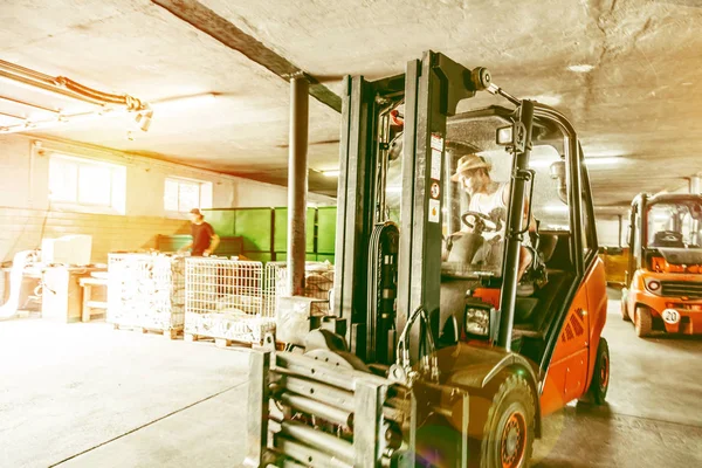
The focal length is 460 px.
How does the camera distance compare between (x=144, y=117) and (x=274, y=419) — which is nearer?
(x=274, y=419)

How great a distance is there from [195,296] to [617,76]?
24.3ft

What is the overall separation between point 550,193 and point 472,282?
5.35 feet

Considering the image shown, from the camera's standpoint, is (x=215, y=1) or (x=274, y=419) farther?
(x=215, y=1)

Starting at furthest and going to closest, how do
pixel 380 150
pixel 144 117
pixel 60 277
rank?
pixel 60 277 → pixel 144 117 → pixel 380 150

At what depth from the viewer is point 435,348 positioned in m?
2.66

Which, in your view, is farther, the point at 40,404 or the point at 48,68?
the point at 48,68

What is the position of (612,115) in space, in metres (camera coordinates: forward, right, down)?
(8.82, 5.01, -2.27)

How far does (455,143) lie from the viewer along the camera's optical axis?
12.9 ft

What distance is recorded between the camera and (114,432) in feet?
12.8

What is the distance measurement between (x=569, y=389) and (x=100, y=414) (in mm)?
4154

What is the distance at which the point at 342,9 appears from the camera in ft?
16.1

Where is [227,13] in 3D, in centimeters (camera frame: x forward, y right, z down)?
(500, -134, -239)

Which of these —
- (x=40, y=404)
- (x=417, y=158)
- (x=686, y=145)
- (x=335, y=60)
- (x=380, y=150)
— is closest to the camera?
(x=417, y=158)

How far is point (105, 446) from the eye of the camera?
3641 millimetres

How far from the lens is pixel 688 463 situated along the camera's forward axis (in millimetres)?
3521

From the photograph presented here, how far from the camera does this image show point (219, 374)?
5.68 metres

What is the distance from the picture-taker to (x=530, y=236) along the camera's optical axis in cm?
393

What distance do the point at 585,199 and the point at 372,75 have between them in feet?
12.6

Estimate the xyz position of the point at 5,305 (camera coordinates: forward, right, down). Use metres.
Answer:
(9.73, -7.30, 1.52)

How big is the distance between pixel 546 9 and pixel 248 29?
130 inches

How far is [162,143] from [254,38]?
7.30 m

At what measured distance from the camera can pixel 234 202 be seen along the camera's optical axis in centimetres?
1773
